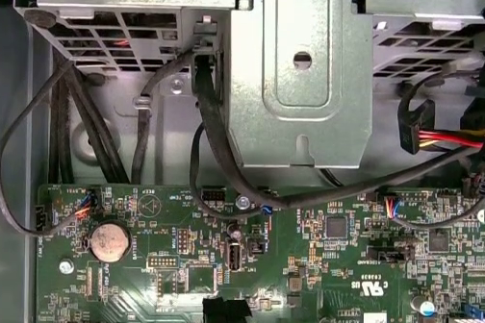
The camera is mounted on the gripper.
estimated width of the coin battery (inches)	0.9
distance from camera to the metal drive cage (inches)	5.0
